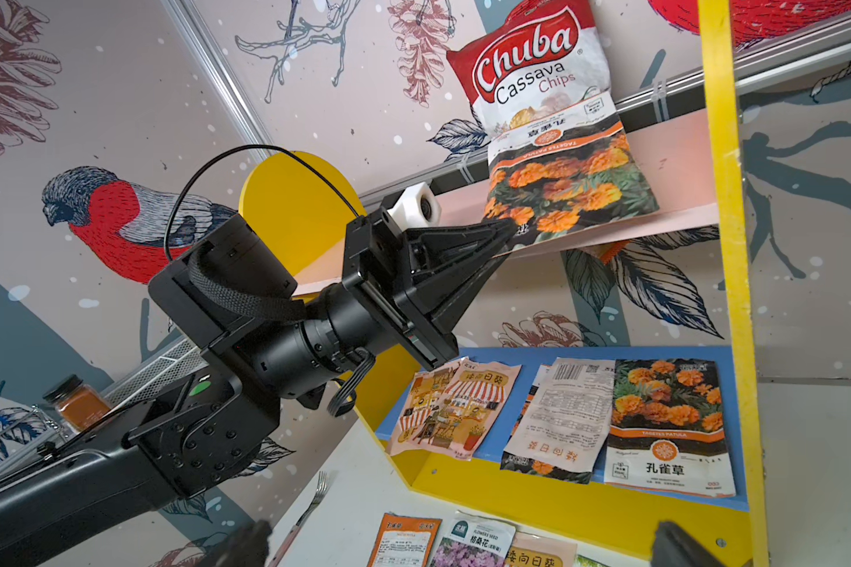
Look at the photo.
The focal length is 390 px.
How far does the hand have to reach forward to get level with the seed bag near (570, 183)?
Looks like 23.0 cm.
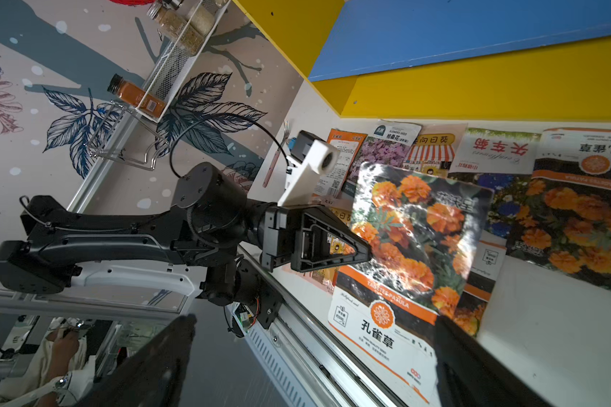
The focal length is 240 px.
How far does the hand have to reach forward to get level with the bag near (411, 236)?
Looks like 11.3 cm.
